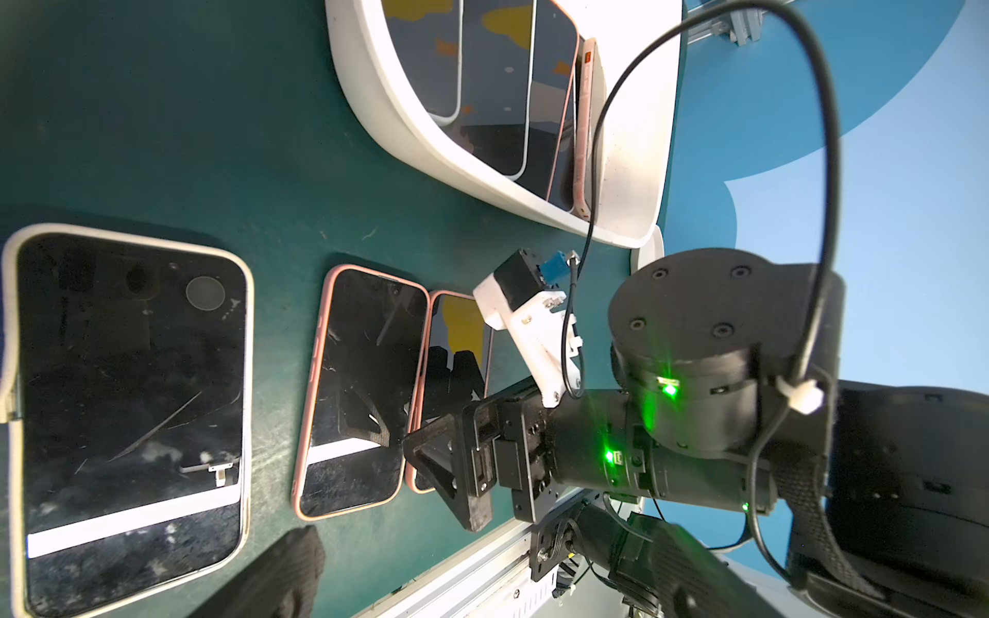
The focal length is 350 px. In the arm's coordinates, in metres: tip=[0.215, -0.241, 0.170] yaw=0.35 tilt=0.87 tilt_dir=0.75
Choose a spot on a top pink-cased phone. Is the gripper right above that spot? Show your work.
Top pink-cased phone: pixel (348, 267)
Going straight down, the gripper lands at: (289, 391)
Error right in the picture ≈ 0.036 m
Error up in the picture ≈ 0.066 m
Picture right, in the arm's axes = (cos(yaw), sin(yaw)) = (cos(0.35), sin(0.35)) = (0.939, 0.343)
Picture up, in the arm's axes = (-sin(yaw), cos(yaw)) = (-0.343, 0.939)
Move = error right × picture right + error up × picture up = 0.036 × (0.939, 0.343) + 0.066 × (-0.343, 0.939) = (0.011, 0.074) m
Goal = tip + move = (0.215, -0.241) + (0.011, 0.074) = (0.226, -0.167) m
Length of the move = √(0.011² + 0.074²) = 0.075 m
Lined up (within 0.02 m)? 0.075 ≥ 0.02, so no
